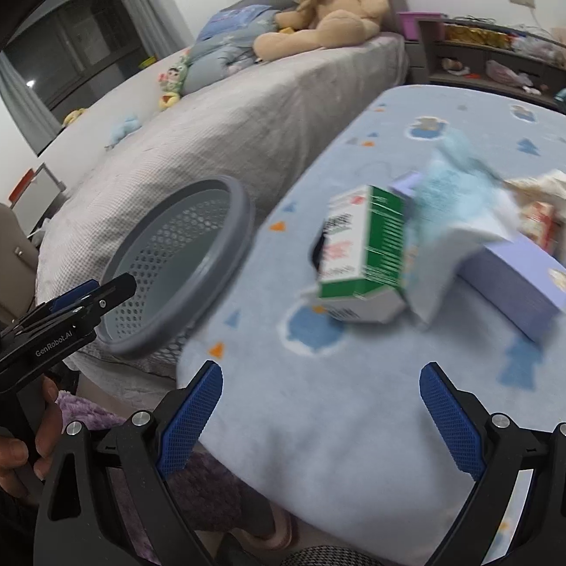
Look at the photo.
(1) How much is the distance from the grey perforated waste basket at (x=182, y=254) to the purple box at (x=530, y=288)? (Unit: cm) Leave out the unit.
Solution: 47.0
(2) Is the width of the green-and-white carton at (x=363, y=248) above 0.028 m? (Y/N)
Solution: Y
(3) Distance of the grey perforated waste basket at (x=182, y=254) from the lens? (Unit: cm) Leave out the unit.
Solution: 41.4
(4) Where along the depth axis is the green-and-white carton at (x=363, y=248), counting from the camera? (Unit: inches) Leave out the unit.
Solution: 6.2
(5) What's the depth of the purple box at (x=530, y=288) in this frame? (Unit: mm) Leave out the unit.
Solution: 120
